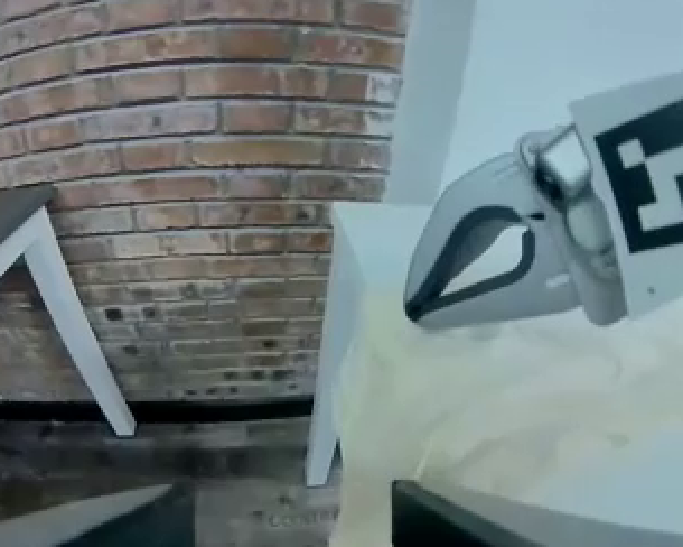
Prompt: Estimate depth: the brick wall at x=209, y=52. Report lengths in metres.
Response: Around 0.471 m.

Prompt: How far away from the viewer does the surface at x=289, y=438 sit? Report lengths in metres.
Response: Somewhere near 0.919 m.

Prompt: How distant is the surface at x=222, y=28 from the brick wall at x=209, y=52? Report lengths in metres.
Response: Around 0.044 m, point to point.

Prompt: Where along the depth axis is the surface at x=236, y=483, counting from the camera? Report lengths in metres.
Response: Roughly 0.775 m from the viewpoint.

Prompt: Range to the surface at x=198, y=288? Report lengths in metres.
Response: Roughly 0.686 m from the viewpoint.

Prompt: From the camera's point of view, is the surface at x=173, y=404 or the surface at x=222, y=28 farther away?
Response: That would be the surface at x=173, y=404.

